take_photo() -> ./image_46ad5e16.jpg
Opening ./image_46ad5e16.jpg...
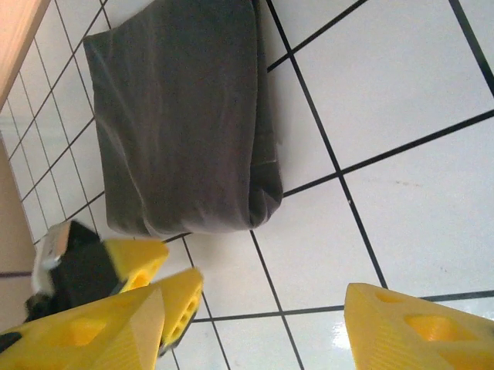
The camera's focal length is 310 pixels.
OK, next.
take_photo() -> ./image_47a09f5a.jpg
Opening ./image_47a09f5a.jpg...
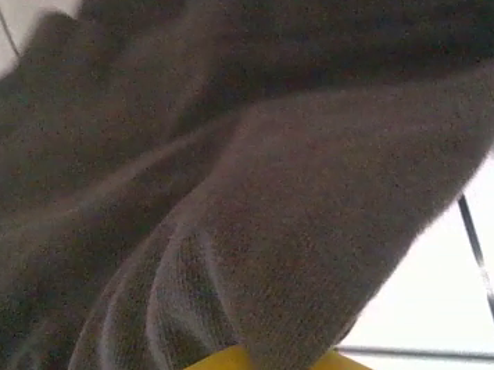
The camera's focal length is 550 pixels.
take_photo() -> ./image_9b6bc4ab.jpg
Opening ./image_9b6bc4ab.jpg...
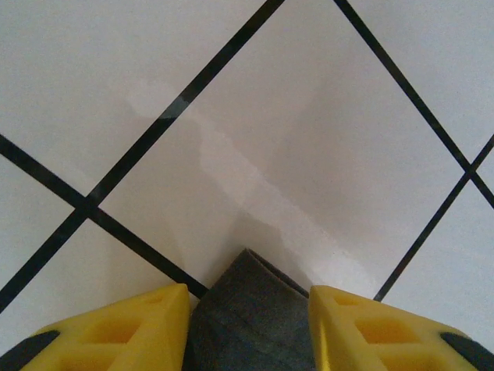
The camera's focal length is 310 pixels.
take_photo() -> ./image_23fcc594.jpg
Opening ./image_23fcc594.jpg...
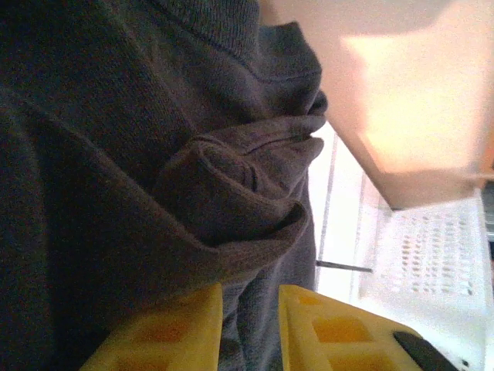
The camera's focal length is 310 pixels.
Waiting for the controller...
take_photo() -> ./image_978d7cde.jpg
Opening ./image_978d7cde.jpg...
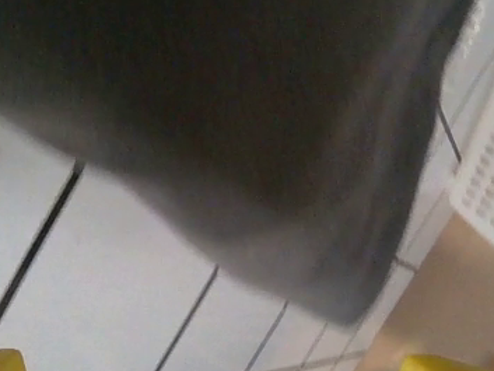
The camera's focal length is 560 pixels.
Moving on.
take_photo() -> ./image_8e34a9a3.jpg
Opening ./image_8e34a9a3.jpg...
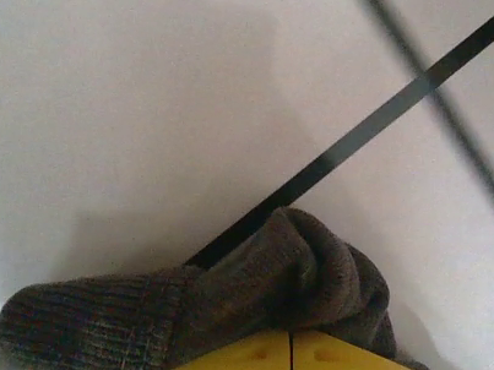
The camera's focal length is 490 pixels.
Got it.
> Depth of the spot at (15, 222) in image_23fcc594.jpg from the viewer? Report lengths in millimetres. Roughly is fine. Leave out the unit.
58
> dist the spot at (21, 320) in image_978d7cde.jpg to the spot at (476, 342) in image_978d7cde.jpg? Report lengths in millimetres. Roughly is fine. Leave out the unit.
579
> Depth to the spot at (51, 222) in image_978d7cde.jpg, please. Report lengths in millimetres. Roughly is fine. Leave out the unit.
141
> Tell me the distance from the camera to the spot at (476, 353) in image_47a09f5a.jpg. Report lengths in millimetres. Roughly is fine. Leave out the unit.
264
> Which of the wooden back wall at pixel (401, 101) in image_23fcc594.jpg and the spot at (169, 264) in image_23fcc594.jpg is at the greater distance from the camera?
wooden back wall at pixel (401, 101) in image_23fcc594.jpg
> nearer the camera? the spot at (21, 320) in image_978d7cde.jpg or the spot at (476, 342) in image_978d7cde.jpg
spot at (21, 320) in image_978d7cde.jpg
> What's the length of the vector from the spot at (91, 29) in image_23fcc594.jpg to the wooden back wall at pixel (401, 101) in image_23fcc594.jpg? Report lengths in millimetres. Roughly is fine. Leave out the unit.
201
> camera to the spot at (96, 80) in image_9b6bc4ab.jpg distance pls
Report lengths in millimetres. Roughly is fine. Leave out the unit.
82
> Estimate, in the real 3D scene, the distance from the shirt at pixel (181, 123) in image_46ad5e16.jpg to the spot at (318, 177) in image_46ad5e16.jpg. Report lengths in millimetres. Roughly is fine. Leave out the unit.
140
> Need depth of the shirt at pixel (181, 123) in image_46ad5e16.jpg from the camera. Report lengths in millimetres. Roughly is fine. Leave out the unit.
292
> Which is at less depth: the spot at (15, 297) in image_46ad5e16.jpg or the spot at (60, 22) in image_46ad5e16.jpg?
spot at (60, 22) in image_46ad5e16.jpg
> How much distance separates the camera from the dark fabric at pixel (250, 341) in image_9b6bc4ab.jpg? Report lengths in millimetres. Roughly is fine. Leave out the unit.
96
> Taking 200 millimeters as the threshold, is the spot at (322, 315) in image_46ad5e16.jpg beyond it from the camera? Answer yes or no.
Yes
